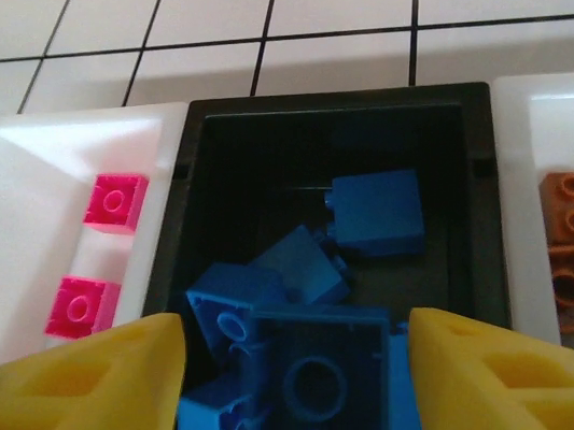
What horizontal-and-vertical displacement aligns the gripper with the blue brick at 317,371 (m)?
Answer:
Lining the jaws up with the blue brick at 317,371 requires a translation of 0.009 m to the right and 0.052 m down.
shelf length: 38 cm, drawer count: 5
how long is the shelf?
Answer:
the shelf is 38 cm long.
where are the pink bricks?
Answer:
in the white tray on the left
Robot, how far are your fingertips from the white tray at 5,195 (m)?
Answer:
The white tray at 5,195 is located 0.200 m from the end effector's fingertips.
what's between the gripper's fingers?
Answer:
a blue toy brick
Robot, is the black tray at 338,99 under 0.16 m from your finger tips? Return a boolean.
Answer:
true
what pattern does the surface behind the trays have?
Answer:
it's a grid of pale squares separated by dark lines.
